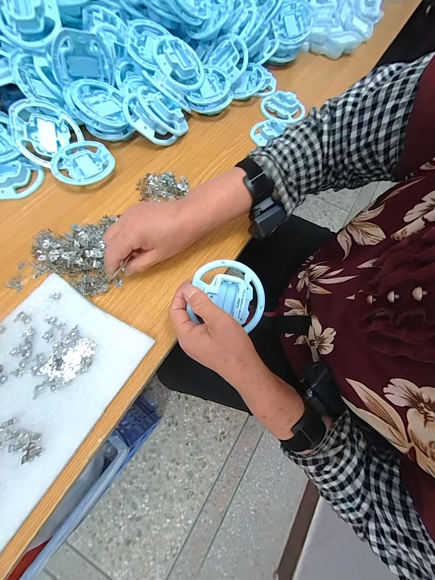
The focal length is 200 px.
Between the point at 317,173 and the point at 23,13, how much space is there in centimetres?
55.3

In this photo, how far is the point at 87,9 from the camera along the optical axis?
0.436 metres

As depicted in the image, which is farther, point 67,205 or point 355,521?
point 67,205

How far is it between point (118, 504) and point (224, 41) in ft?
5.011

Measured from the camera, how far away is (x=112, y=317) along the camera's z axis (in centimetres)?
29.0

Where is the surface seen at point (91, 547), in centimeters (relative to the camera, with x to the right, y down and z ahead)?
(-49.5, 101.5, 78.1)

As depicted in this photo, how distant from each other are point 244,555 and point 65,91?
153.6cm

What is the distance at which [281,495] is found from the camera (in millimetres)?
844

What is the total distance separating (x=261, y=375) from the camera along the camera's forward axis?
21.4 centimetres

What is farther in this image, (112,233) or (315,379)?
(112,233)

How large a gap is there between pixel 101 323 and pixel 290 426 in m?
0.268

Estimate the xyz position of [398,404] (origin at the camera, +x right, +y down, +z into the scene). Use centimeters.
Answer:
(16.7, 10.6, 18.1)

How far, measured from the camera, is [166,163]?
425mm

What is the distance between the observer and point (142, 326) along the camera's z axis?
0.957 feet

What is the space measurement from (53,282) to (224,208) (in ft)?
0.878

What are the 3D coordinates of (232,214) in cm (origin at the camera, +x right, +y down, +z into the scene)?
(2.2, -10.4, 28.6)

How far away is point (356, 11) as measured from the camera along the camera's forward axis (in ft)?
2.152

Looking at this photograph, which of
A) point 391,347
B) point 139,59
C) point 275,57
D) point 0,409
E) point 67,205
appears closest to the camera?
point 391,347

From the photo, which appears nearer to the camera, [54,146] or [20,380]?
[20,380]

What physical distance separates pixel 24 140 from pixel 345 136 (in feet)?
1.690

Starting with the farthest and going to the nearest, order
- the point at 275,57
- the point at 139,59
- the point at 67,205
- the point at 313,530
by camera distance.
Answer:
the point at 313,530
the point at 275,57
the point at 139,59
the point at 67,205

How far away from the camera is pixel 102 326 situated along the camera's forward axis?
28.3 cm

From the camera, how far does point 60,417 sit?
242mm
